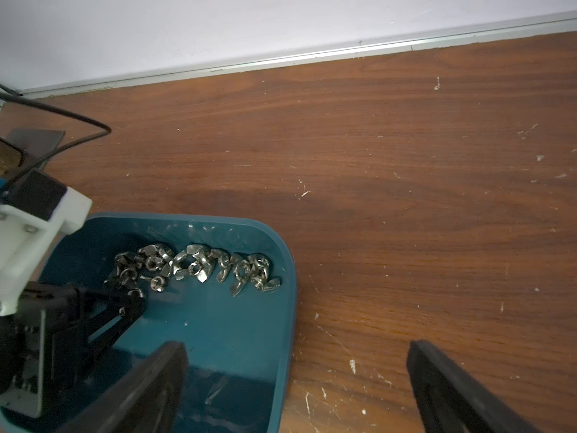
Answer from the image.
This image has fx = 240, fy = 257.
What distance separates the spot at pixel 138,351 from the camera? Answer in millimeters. Approx. 241 mm
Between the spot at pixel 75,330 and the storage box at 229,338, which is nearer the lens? The spot at pixel 75,330
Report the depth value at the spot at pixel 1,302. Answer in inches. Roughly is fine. Approx. 6 in
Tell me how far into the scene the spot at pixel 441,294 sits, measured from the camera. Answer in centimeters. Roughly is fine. Approx. 21 cm
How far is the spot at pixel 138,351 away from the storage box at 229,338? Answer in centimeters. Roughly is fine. Approx. 10 cm
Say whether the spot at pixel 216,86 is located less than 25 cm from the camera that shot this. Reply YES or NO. NO
